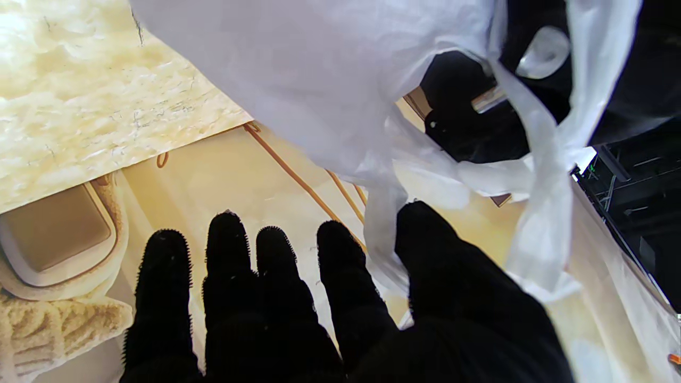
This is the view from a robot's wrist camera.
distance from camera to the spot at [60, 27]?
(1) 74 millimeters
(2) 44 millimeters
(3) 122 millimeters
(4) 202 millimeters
4
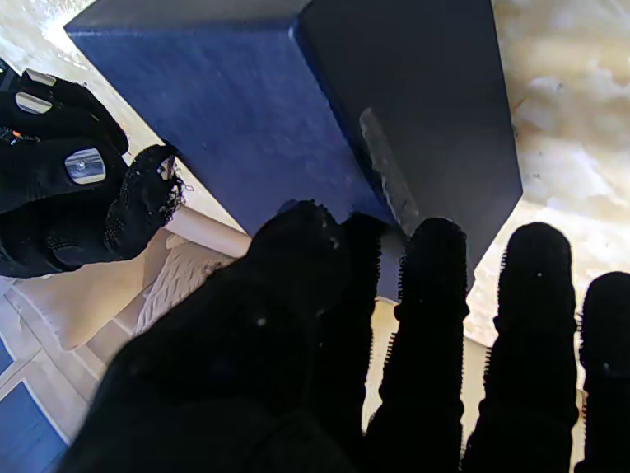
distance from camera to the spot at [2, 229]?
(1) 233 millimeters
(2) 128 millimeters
1
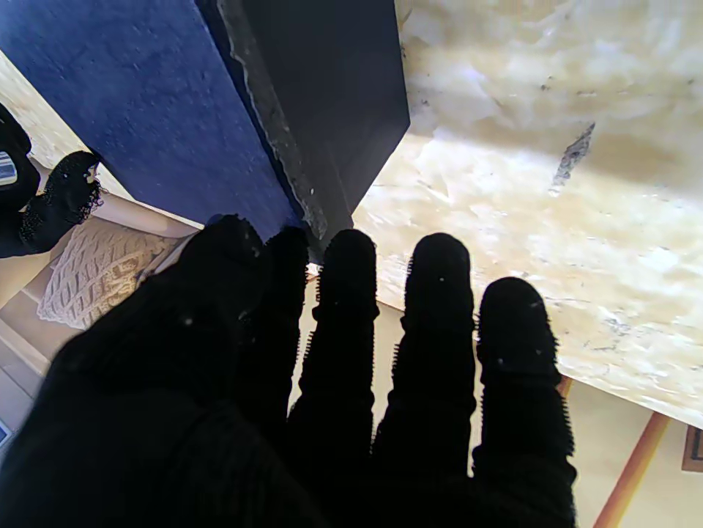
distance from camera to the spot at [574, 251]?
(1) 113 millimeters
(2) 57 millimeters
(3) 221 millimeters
3
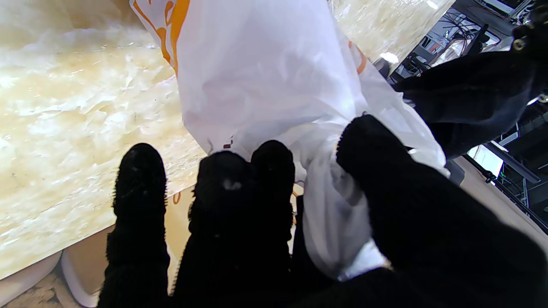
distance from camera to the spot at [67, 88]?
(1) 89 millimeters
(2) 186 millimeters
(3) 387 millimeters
2
